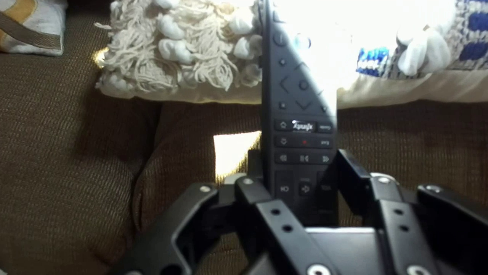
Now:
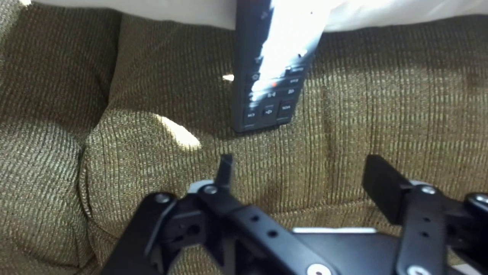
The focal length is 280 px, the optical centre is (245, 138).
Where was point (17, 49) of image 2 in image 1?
[94, 102]
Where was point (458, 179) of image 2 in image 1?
hidden
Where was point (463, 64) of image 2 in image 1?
[422, 129]
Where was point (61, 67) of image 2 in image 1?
[123, 115]
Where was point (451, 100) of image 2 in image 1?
[413, 155]
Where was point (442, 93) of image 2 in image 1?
[406, 150]
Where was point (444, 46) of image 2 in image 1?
[407, 115]
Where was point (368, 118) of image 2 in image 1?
hidden
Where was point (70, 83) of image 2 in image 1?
[129, 126]
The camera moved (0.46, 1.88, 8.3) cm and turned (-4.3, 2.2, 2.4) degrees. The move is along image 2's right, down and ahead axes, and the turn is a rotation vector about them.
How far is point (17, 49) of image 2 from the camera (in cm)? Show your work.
In image 1: (94, 102)
Lens distortion: small
Corrected for the turn = (94, 102) rotated by (4.3, -2.2, -2.4) degrees = (76, 86)
Shift in x = 76 - 17 = 59 px
Pixels from centre = 76 - 245 = -169 px
Depth = (focal length × move right - pixels from centre × move ahead) / shift = (280 × 0.46 - (-169) × 8.3) / 59 = (128.8 - (-1402.7)) / 59 = 1531.5 / 59 = 26.0 cm
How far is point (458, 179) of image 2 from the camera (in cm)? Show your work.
In image 1: hidden, so can't triangulate
Depth by eye ≈ 22.6 cm
